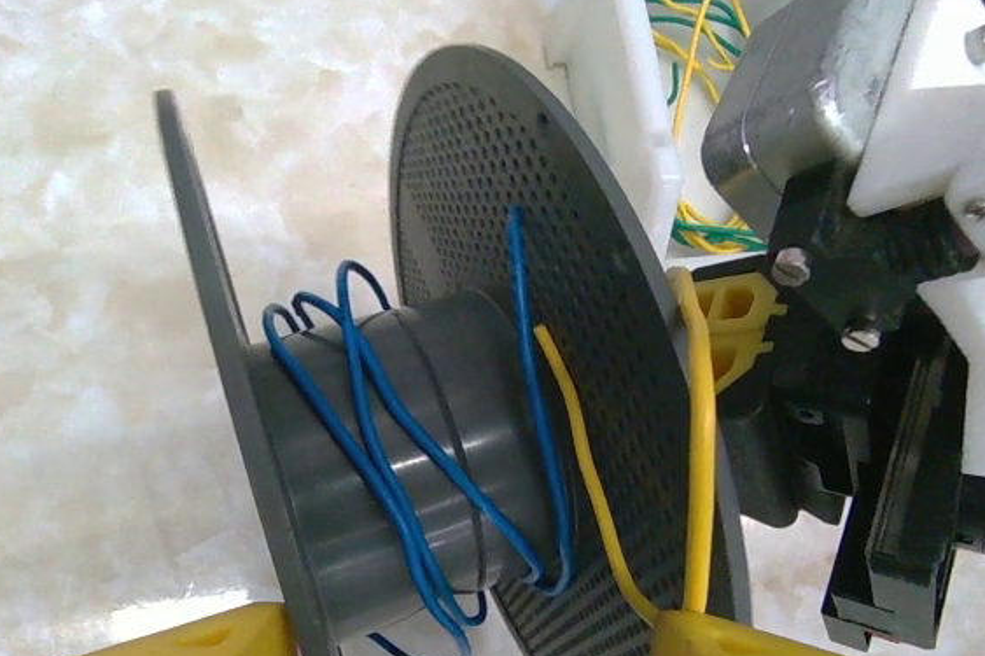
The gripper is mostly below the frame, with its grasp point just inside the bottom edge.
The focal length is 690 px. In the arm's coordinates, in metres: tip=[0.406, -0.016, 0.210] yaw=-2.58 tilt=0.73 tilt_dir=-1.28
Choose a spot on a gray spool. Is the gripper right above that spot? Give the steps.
Gray spool: pixel (429, 508)
Where the gripper would land: (415, 613)
Gap right in the image ≈ 0.001 m
Gap up in the image ≈ 0.021 m
Image right, in the arm's axes = (cos(yaw), sin(yaw)) = (cos(-2.58), sin(-2.58)) = (-0.846, -0.533)
Image up, in the arm's axes = (-sin(yaw), cos(yaw)) = (0.533, -0.846)
Move = gap right × image right + gap up × image up = 0.001 × (-0.846, -0.533) + 0.021 × (0.533, -0.846) = (0.010, -0.018) m
Goal = tip + move = (0.406, -0.016) + (0.010, -0.018) = (0.416, -0.034) m
Length of the move = √(0.010² + (-0.018)²) = 0.021 m
Lined up (within 0.02 m)? 0.021 ≥ 0.02, so no
